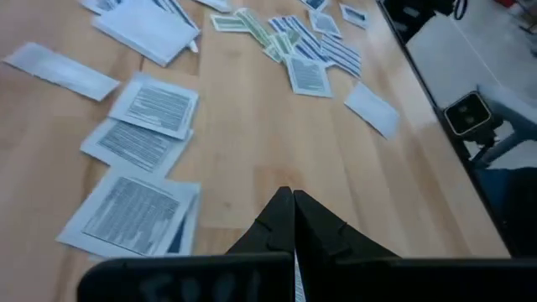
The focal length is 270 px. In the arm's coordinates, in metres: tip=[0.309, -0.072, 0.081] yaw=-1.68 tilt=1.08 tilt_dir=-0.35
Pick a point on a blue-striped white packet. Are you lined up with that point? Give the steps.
Blue-striped white packet: pixel (346, 58)
Spot straight below the gripper: (239, 256)
Gap right in the picture ≈ 0.117 m
Gap up in the picture ≈ 0.257 m
Picture right, in the arm's axes = (cos(yaw), sin(yaw)) = (cos(-1.68), sin(-1.68)) = (-0.109, -0.994)
Picture up, in the arm's axes = (-sin(yaw), cos(yaw)) = (0.994, -0.109)
Move = gap right × picture right + gap up × picture up = 0.117 × (-0.109, -0.994) + 0.257 × (0.994, -0.109) = (0.243, -0.144) m
Target = tip + move = (0.309, -0.072) + (0.243, -0.144) = (0.552, -0.216) m
Distance to move = √(0.243² + (-0.144)²) = 0.282 m
Lined up (within 0.02 m)? 0.282 ≥ 0.02, so no
